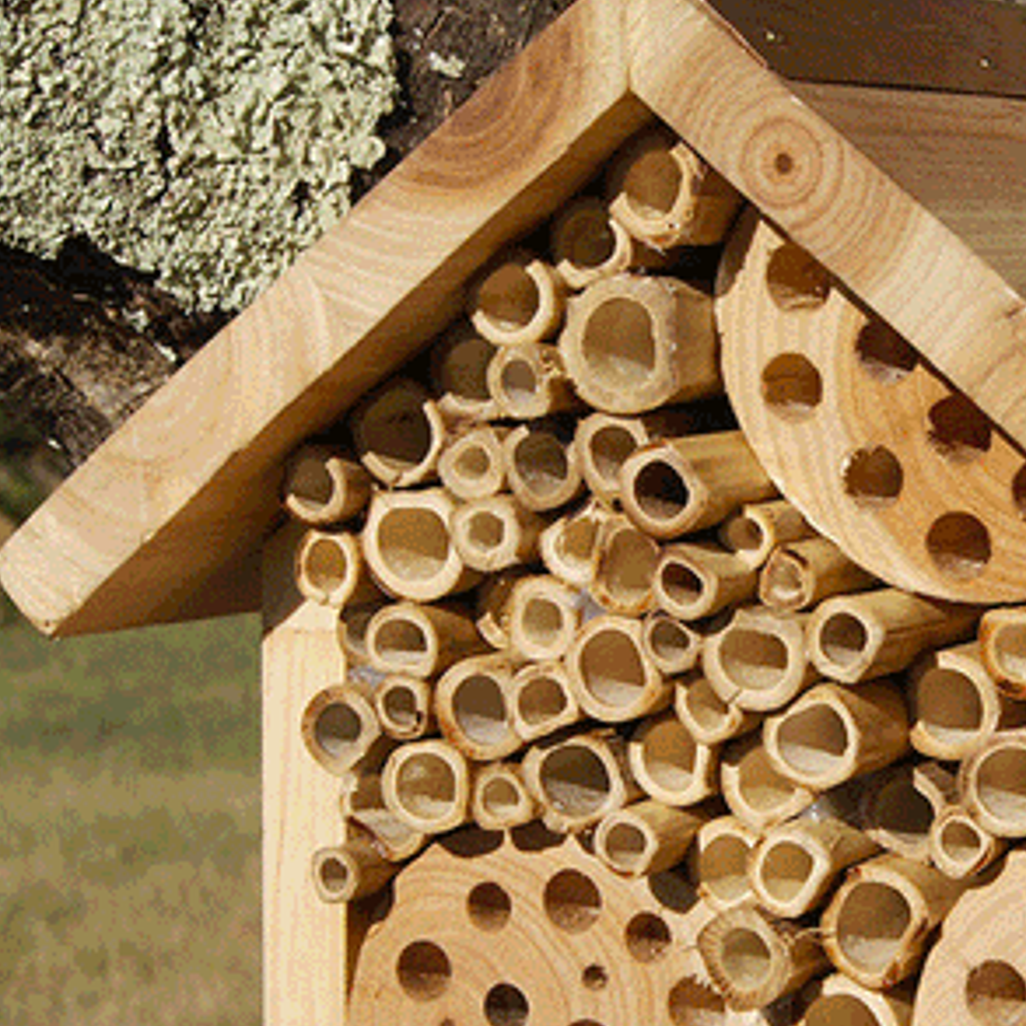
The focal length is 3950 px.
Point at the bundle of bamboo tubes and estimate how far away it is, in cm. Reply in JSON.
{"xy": [705, 674], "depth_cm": 68.0}
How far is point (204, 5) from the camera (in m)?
0.81
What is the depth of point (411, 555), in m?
0.72
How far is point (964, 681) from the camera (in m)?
0.67
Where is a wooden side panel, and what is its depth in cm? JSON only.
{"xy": [299, 989], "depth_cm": 74.0}
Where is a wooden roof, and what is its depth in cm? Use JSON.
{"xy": [954, 250], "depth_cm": 62.1}
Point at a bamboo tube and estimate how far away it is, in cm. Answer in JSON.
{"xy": [880, 632], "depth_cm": 65.2}
